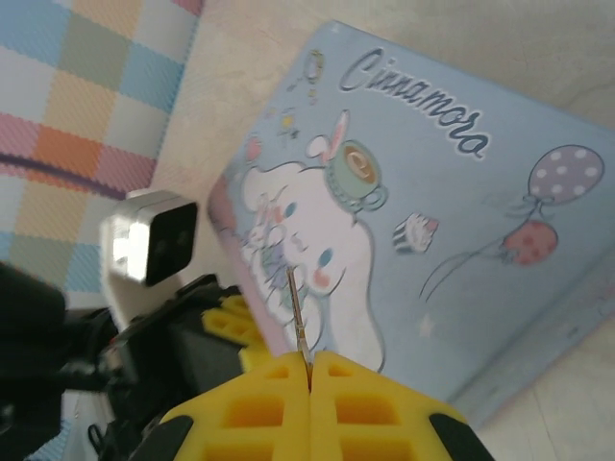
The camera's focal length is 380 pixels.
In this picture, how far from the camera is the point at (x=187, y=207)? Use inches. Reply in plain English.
The point at (x=187, y=207) has a depth from the camera of 8.3 in.
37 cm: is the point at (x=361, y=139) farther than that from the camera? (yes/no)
no
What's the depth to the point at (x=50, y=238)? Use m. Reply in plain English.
The distance between the lens and the point at (x=50, y=238) is 0.621 m.
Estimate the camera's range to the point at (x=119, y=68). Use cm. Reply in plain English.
The distance between the lens and the point at (x=119, y=68) is 61.7 cm.
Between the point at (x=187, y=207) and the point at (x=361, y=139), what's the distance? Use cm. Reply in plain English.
The point at (x=187, y=207) and the point at (x=361, y=139) sit about 10.8 cm from each other.
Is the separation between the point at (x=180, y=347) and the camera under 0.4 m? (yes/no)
yes
